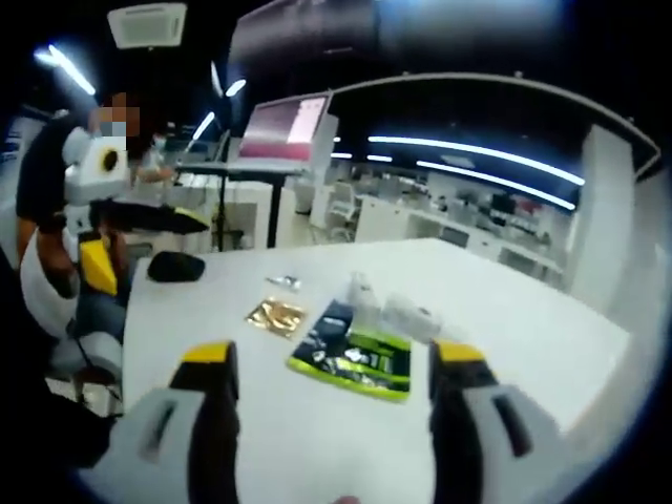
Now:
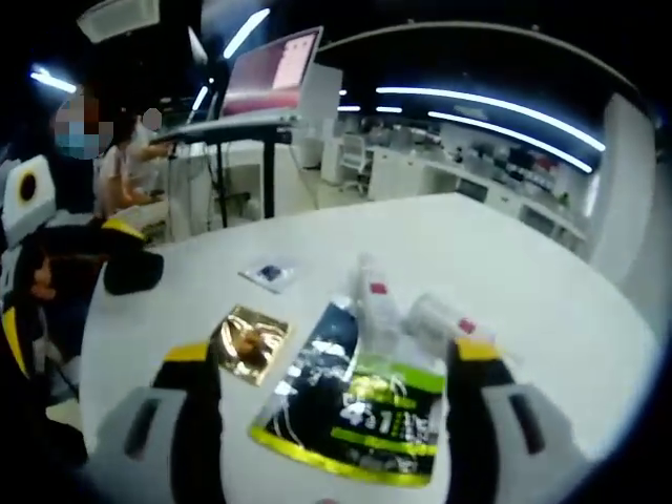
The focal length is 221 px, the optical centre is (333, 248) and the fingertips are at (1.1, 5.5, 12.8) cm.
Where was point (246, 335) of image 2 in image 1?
[275, 313]
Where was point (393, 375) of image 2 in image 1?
[377, 338]
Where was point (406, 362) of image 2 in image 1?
[387, 333]
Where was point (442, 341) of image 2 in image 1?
[410, 322]
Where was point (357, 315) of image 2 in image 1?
[352, 307]
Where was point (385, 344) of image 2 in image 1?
[371, 319]
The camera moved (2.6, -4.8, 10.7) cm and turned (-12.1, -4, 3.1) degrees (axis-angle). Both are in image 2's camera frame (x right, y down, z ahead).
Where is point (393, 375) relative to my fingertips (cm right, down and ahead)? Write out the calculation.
Same point in image 1: (377, 338)
Lens distortion: too large to triangulate
Estimated depth ~ 14.3 cm
Right of the camera ~ 4.5 cm
Down from the camera ~ 9.6 cm
Offset = (right, down, depth) - fingertips = (4.5, 9.6, 14.3) - (1.1, 5.5, 12.8) = (3.4, 4.1, 1.5) cm
Between the fingers? no
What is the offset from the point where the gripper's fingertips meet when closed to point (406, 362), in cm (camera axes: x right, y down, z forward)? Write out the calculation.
Same point in image 1: (387, 333)
Lens distortion: too large to triangulate
Estimated depth ~ 15.3 cm
Right of the camera ~ 5.9 cm
Down from the camera ~ 9.2 cm
Offset = (right, down, depth) - fingertips = (5.9, 9.2, 15.3) - (1.1, 5.5, 12.8) = (4.8, 3.7, 2.5) cm
Between the fingers? no
